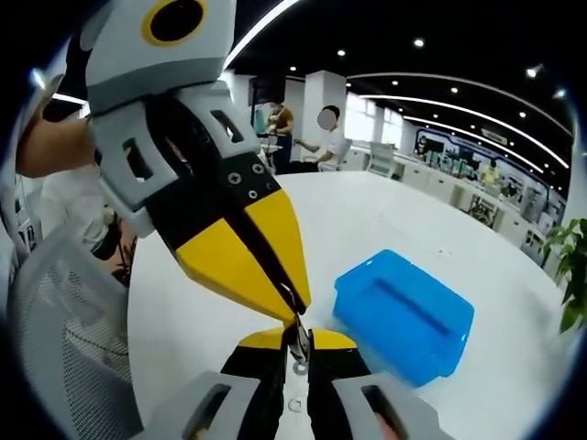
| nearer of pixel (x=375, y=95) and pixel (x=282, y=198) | pixel (x=282, y=198) |
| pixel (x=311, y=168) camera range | 2.1 m |
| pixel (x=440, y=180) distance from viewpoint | 1.8 m |
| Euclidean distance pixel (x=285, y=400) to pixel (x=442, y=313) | 0.2 m |
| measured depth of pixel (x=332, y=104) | 3.1 m |
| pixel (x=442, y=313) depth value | 0.2 m |
